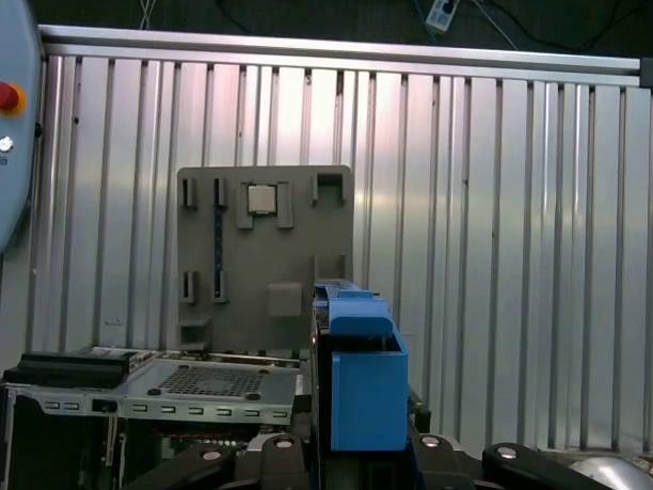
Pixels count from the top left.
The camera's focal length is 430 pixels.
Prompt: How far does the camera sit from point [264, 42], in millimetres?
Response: Estimated at 523mm.

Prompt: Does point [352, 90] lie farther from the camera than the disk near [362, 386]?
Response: Yes.

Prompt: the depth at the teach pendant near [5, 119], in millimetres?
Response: Somewhere near 466mm.

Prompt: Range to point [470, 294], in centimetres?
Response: Approximately 52.1cm.

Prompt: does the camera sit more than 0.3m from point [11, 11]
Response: Yes.

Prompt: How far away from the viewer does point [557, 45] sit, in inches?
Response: About 55.6in.

